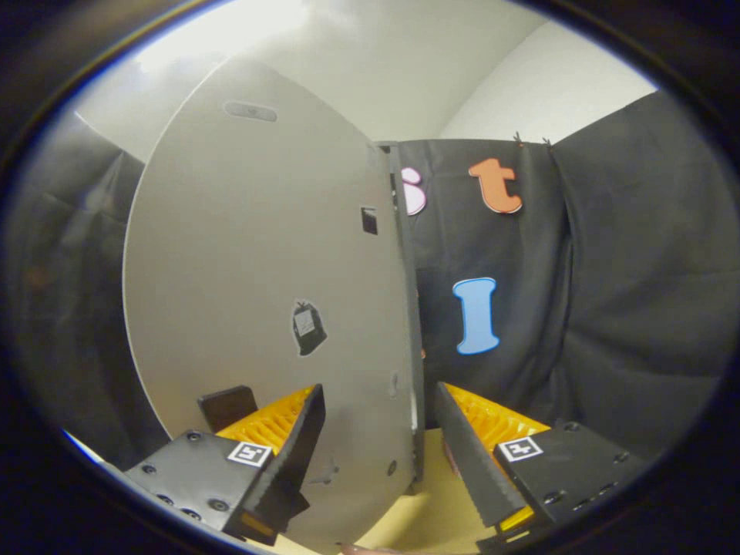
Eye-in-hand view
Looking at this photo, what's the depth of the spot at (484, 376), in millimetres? Depth: 820 millimetres.
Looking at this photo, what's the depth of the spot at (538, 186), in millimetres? Depth: 764 millimetres.
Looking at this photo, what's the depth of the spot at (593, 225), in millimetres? Depth: 617 millimetres.
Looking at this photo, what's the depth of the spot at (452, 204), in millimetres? Depth: 849 millimetres.
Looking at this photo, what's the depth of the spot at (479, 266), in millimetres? Depth: 829 millimetres.
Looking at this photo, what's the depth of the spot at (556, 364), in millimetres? Depth: 763 millimetres.
